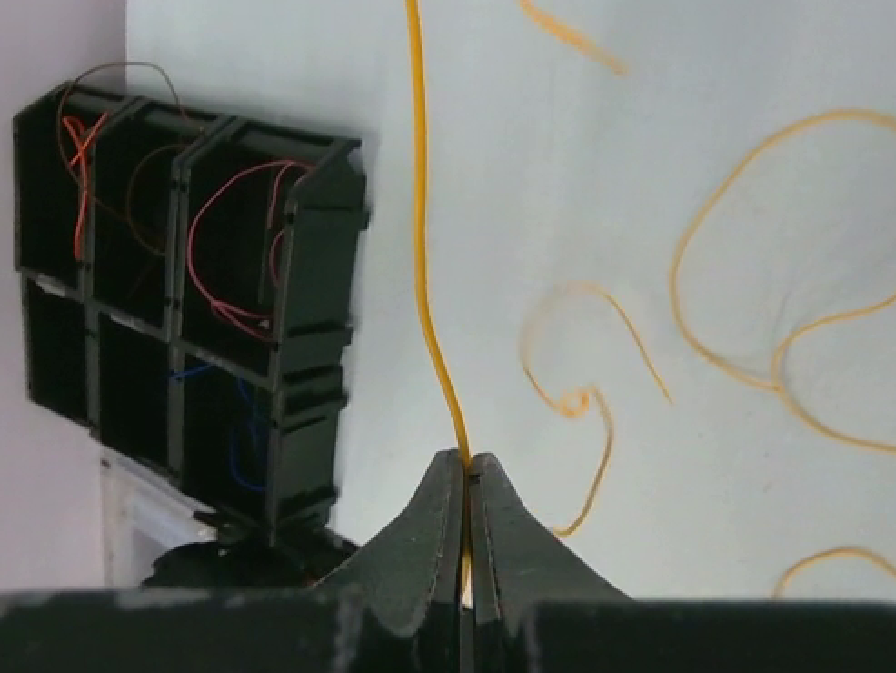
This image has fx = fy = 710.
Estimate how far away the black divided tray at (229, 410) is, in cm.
65.1
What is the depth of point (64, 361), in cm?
73.2
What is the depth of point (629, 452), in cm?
45.5
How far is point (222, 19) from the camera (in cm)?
56.7
